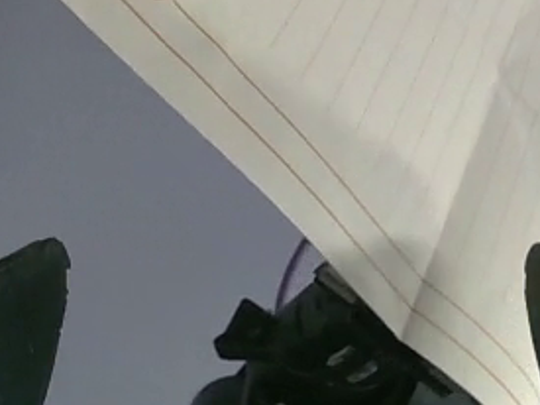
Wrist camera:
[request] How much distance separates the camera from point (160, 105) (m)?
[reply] 0.783 m
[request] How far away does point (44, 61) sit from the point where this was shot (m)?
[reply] 0.787 m
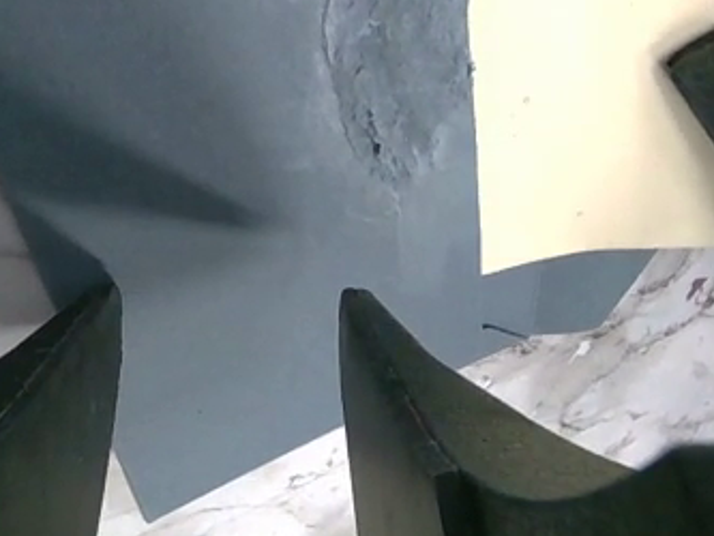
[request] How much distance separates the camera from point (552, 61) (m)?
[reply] 0.160 m
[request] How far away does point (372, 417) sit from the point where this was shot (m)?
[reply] 0.107 m
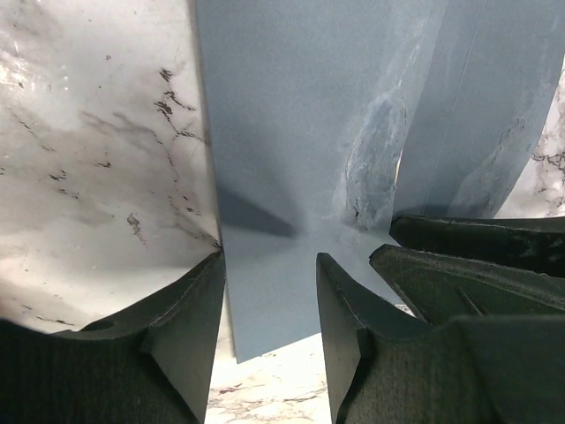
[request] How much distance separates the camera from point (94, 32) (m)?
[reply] 0.092 m
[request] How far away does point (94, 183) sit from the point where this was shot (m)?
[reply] 0.114 m
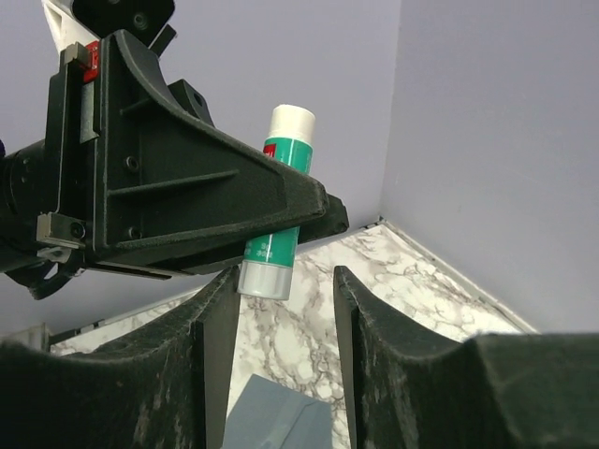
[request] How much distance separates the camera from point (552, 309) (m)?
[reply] 0.597 m
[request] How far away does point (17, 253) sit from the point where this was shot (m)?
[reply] 0.180 m
